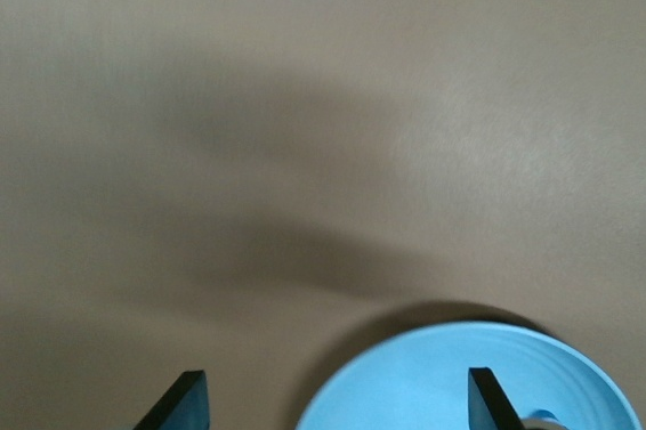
**right shift needed to reach the blue plate at (457,418)?**
Yes

**In the gripper's own frame, what's the up/down move from the current aim to the blue plate at (457,418)?**
Down by 7 centimetres

**How far ahead of the fingertips, along the approach axis, is the blue plate at (457,418)?**
8 centimetres

